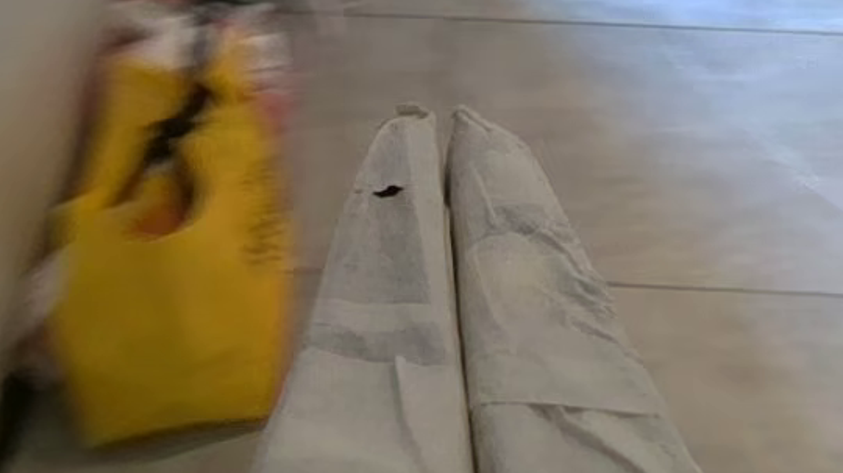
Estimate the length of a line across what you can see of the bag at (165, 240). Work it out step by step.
Real span ≈ 29.6 cm
Endpoints: (149, 62), (183, 426)
Span in pixels = sqrt((183 - 149)^2 + (426 - 62)^2) = 366 px
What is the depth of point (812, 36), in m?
1.25
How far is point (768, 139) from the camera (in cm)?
112.5
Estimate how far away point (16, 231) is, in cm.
88.5
